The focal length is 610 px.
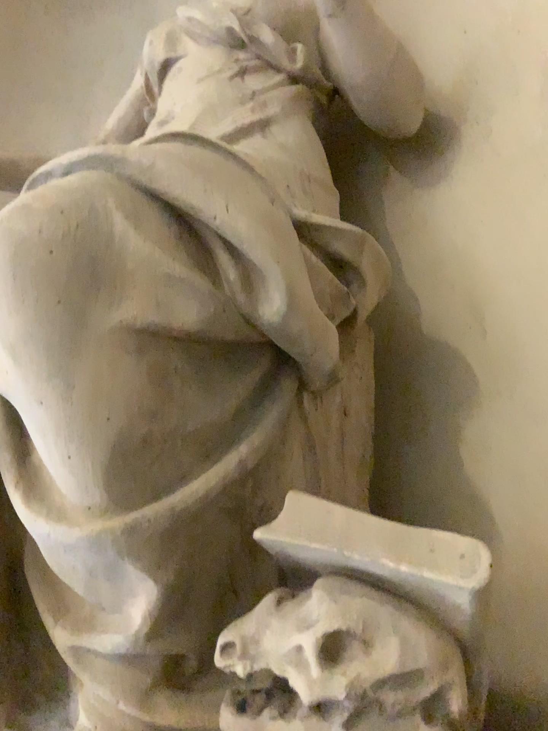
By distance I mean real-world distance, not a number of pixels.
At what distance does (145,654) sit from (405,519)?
0.93 meters

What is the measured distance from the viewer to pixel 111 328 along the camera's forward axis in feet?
3.36

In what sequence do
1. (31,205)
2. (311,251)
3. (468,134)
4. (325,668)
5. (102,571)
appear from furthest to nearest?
(468,134) → (311,251) → (102,571) → (31,205) → (325,668)

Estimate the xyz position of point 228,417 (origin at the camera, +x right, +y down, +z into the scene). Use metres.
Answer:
(-0.09, 0.11, 1.21)

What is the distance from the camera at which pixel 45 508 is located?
109 centimetres

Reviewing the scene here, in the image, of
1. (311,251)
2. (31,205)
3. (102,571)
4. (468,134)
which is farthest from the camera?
(468,134)

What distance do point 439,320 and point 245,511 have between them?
0.91 m

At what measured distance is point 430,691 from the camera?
37.2 inches

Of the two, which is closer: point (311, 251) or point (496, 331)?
point (311, 251)

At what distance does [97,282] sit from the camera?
1013mm

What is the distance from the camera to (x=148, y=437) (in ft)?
3.47

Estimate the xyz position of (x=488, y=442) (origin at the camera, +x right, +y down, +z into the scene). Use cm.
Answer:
(57, 21, 162)

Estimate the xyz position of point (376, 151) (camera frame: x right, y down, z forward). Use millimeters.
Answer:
(377, -787, 2254)

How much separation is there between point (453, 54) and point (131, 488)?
1804mm

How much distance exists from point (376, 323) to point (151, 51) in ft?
4.00

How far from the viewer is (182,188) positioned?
42.5 inches

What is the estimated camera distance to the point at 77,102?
10.0 ft

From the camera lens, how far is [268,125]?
173cm

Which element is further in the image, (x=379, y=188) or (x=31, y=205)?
(x=379, y=188)

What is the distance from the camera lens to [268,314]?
114 centimetres

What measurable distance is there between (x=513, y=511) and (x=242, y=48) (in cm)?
155

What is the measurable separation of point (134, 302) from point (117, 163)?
27 cm

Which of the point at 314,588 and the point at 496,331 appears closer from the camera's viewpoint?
the point at 314,588
